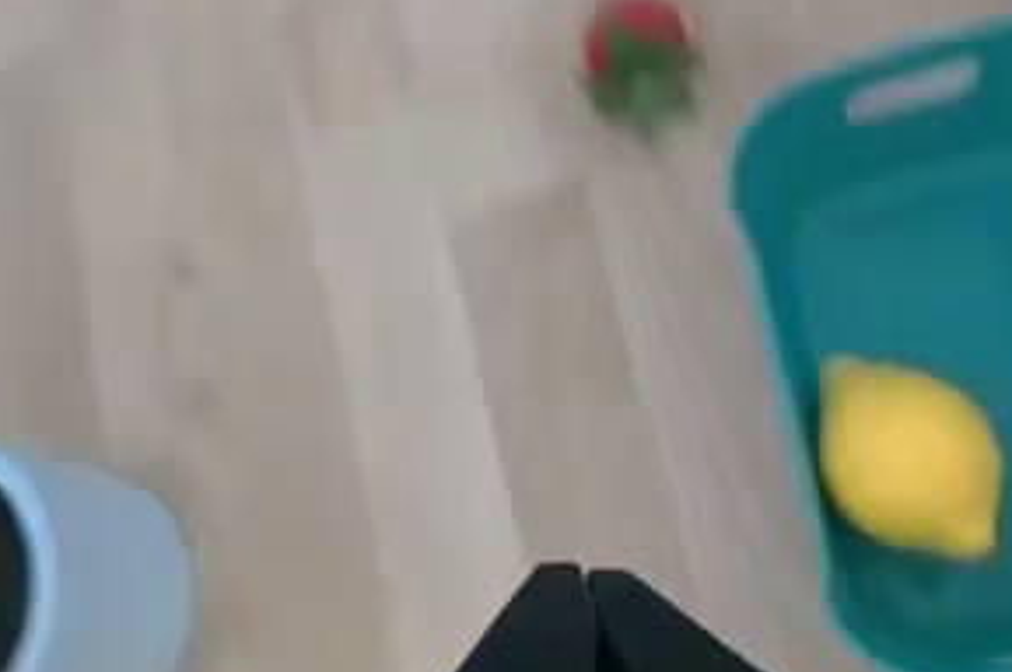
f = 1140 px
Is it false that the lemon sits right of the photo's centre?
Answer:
no
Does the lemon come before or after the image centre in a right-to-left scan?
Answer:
before
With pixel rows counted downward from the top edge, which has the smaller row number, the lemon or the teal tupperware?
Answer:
the teal tupperware
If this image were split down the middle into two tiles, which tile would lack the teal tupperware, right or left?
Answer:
left
